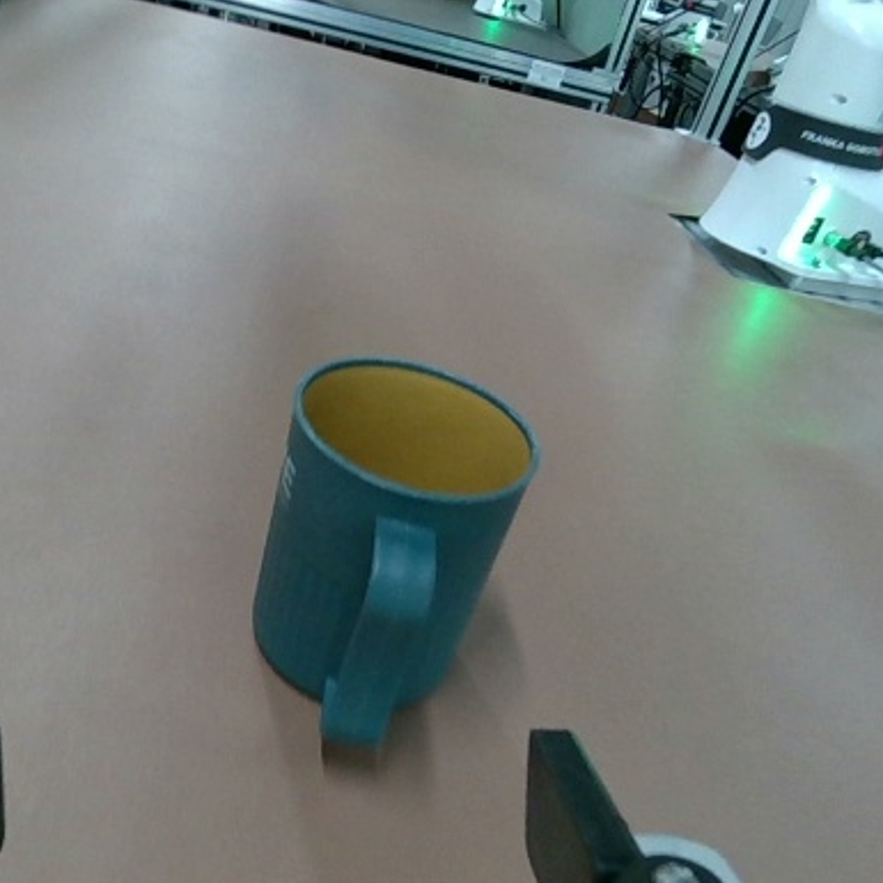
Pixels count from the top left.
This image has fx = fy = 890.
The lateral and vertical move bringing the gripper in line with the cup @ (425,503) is 3.9 centimeters right and 2.8 centimeters up.
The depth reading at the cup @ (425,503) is 25.1 centimeters.
